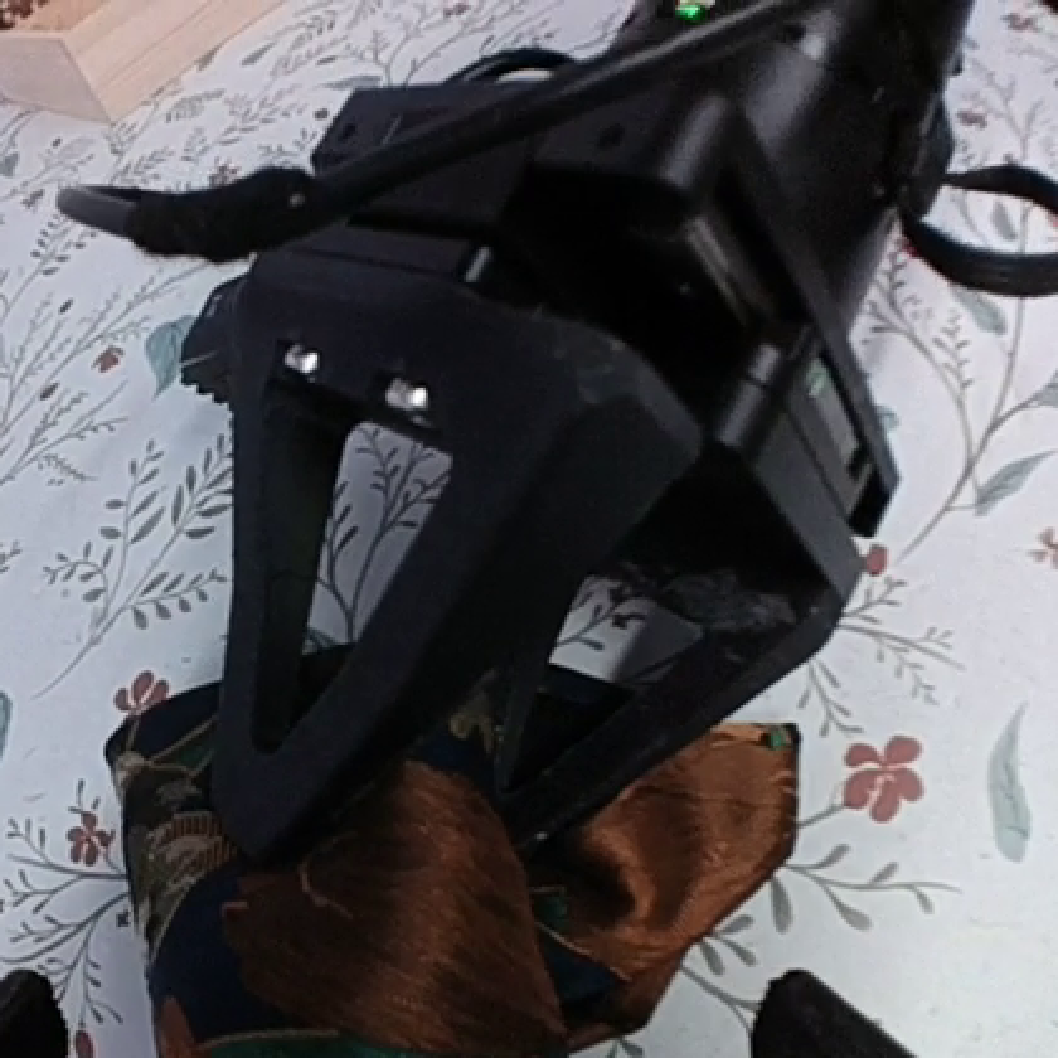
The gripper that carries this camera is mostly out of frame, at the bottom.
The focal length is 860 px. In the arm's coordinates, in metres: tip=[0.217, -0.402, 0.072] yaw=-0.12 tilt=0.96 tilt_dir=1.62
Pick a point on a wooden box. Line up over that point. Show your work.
Wooden box: at (86, 56)
Spot straight below the gripper: (409, 1027)
Offset right in the image ≈ -0.162 m
Offset up in the image ≈ 0.381 m
Image right, in the arm's axes = (cos(yaw), sin(yaw)) = (cos(-0.12), sin(-0.12)) = (0.993, -0.120)
Image up, in the arm's axes = (-sin(yaw), cos(yaw)) = (0.120, 0.993)
Move = offset right * image right + offset up * image up = -0.162 * (0.993, -0.120) + 0.381 * (0.120, 0.993) = (-0.115, 0.398) m
Target = tip + move = (0.217, -0.402) + (-0.115, 0.398) = (0.102, -0.004) m
Distance to move = sqrt((-0.115)^2 + 0.398^2) = 0.414 m
Lined up before moving (within 0.02 m)? 0.414 >= 0.02, so no
